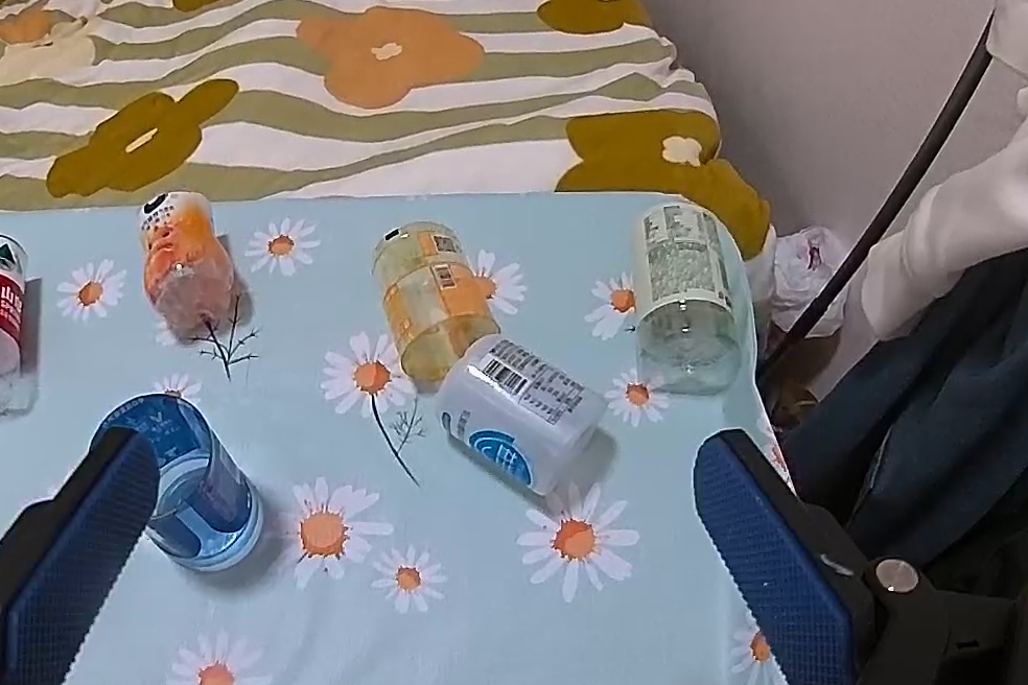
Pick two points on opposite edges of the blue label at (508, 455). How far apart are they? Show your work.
Physical size ≈ 3.5 cm
Endpoints: (478, 431), (531, 474)
Size in pixels = √((531 − 478)² + (474 − 431)²) = 68 px
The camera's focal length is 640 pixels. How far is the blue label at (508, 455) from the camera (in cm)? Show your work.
Distance from the camera = focal length × physical size ÷ size in pixels = 640 × 3.5 ÷ 68 = 32.9 cm
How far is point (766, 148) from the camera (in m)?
0.93
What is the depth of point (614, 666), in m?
0.26
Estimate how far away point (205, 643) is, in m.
0.28
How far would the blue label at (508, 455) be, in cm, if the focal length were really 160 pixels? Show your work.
Distance from the camera = focal length × physical size ÷ size in pixels = 160 × 3.5 ÷ 68 = 8.2 cm
